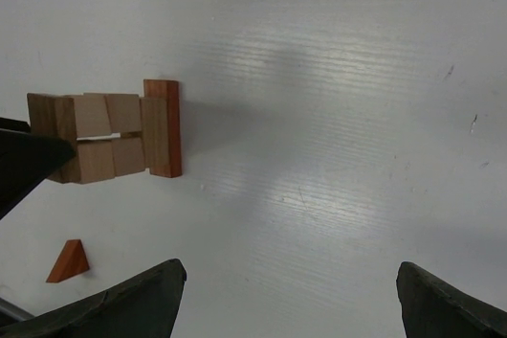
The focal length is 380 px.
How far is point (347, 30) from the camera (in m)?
0.267
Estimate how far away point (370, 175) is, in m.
0.289
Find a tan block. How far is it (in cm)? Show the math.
Location: (123, 106)
Endpoints: (122, 94), (125, 132)
Size in the image = √((125 − 122)² + (132 − 94)²) = 38 px
Actual size ≈ 3.0 cm
Depth = focal length × actual size ÷ size in the image = 380 × 3.0 ÷ 38 = 30.0 cm
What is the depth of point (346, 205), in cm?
30.4
